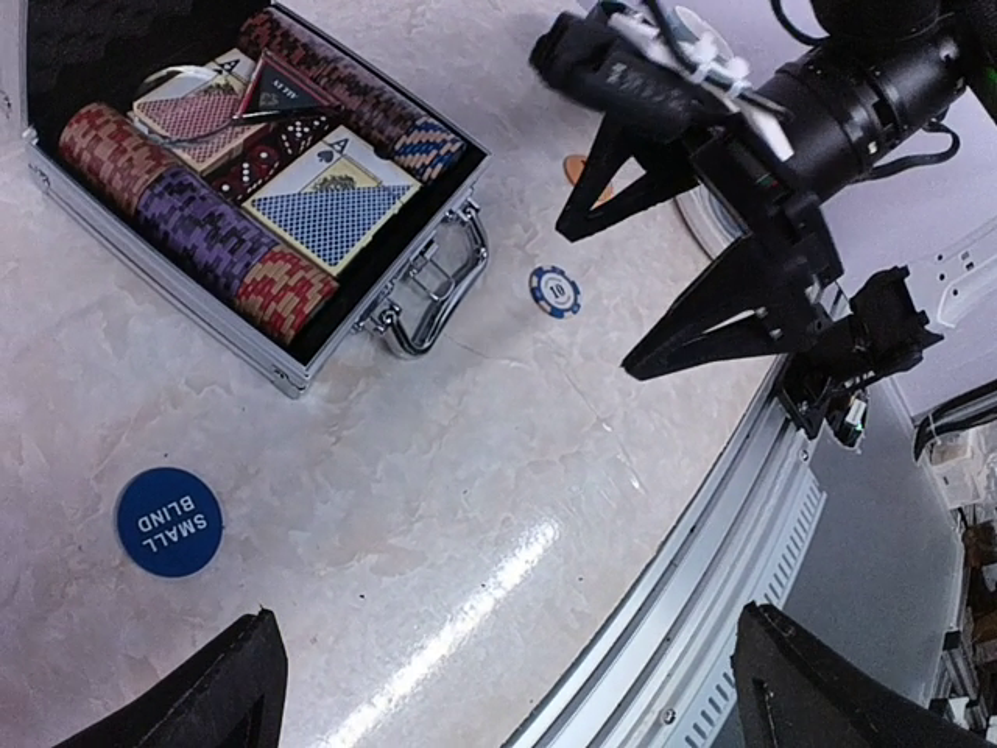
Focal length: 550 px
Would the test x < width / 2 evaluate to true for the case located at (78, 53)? yes
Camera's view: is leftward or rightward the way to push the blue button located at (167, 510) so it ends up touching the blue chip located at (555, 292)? rightward
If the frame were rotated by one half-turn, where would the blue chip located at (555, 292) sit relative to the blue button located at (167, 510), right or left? left
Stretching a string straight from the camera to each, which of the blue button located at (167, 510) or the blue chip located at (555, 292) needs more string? the blue chip
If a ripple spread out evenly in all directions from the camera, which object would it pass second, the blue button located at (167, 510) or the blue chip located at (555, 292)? the blue chip
